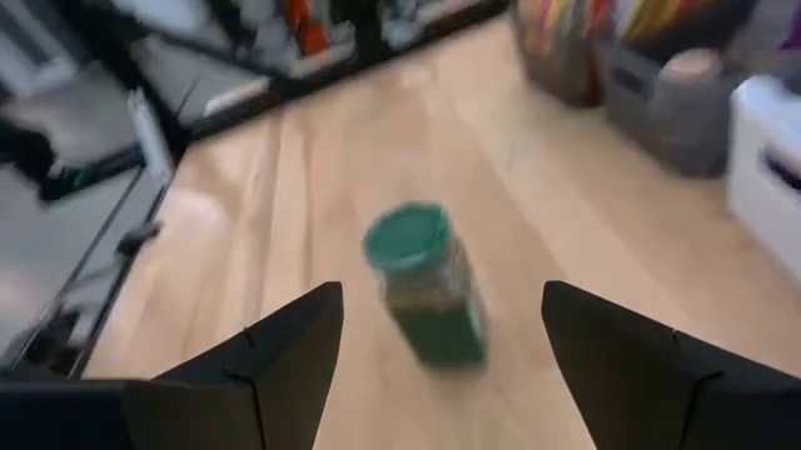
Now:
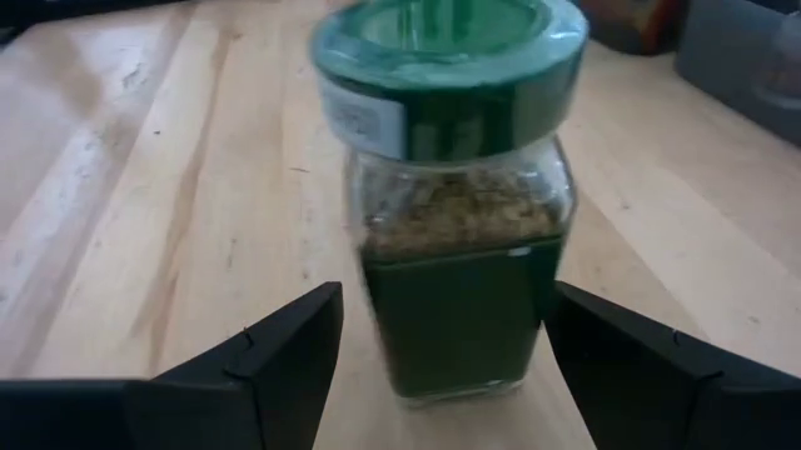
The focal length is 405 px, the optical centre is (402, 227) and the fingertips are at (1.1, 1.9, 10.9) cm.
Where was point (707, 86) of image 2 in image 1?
[628, 133]
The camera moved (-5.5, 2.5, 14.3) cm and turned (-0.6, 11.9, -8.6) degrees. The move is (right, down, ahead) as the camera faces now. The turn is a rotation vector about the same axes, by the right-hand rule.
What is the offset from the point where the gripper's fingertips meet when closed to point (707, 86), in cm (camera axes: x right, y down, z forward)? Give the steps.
In image 1: (628, 133)
Lens distortion: small
With the camera's turn undone = (628, 133) rotated by (0.6, -11.9, 8.6) degrees = (539, 163)
Parallax in x = 539 - 707 = -168 px
Pixels from centre = 539 - 402 = 137 px
Depth = (focal length × move right - pixels from centre × move ahead) / parallax = (405 × (-5.5) - 137 × 14.3) / (-168) = (-2227.5 - 1959.1) / (-168) = -4186.6 / (-168) = 24.9 cm
Right of the camera ≈ 19.1 cm
Down from the camera ≈ -8.8 cm
Offset = (right, down, depth) - fingertips = (19.1, -8.8, 24.9) - (1.1, 1.9, 10.9) = (18.0, -10.7, 14.0) cm
Between the fingers? no
